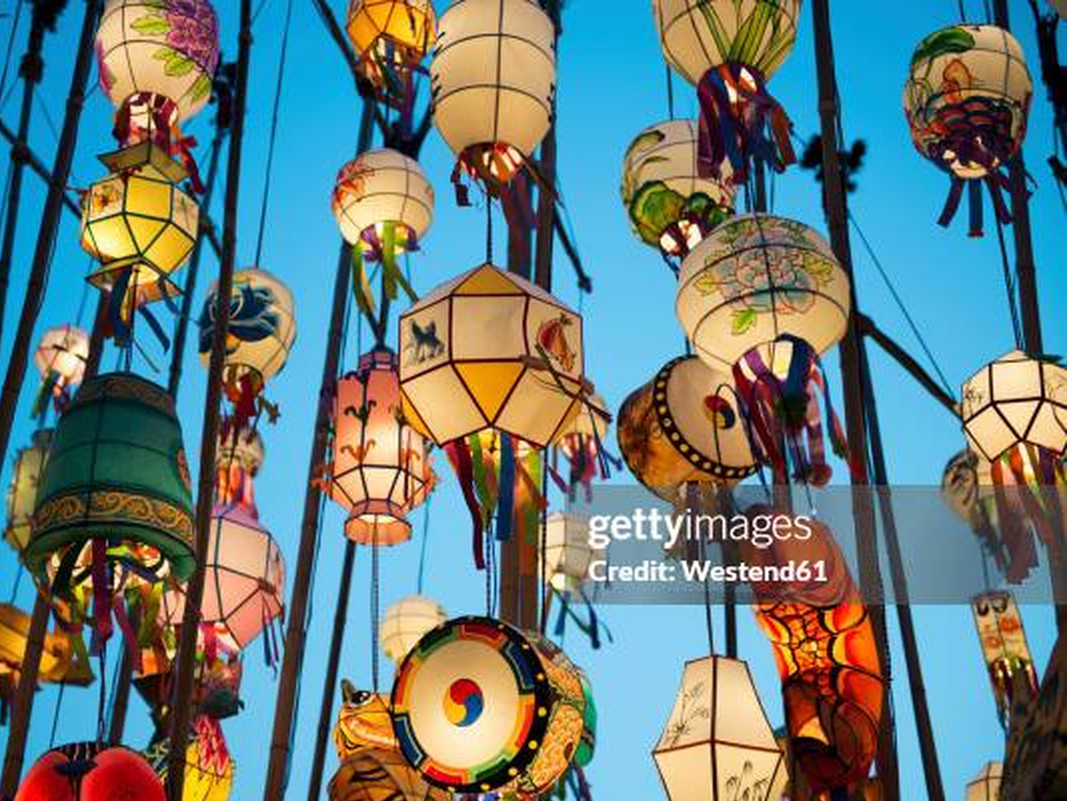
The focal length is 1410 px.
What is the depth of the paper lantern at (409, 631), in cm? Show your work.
Edge pixels: (383, 654), (438, 602)
True span ≈ 29.1 cm
Apparent span = √((438 - 383)² + (654 - 602)²) = 76 px
Distance from the camera = focal length · true span / apparent span = 1410 · 29.1 / 76 = 539.9 cm
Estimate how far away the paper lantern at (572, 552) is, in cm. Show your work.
Edge pixels: (571, 512), (566, 593)
True span ≈ 29.2 cm
Apparent span = √((571 - 566)² + (593 - 512)²) = 81 px
Distance from the camera = focal length · true span / apparent span = 1410 · 29.2 / 81 = 508.3 cm
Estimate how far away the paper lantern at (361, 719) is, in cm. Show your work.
Edge pixels: (345, 679), (345, 758)
True span ≈ 17.5 cm
Apparent span = 758 - 679 = 79 px
Distance from the camera = focal length · true span / apparent span = 1410 · 17.5 / 79 = 312.3 cm
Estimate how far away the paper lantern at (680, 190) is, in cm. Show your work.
Edge pixels: (639, 132), (700, 240)
True span ≈ 31.7 cm
Apparent span = √((700 - 639)² + (240 - 132)²) = 124 px
Distance from the camera = focal length · true span / apparent span = 1410 · 31.7 / 124 = 360.5 cm
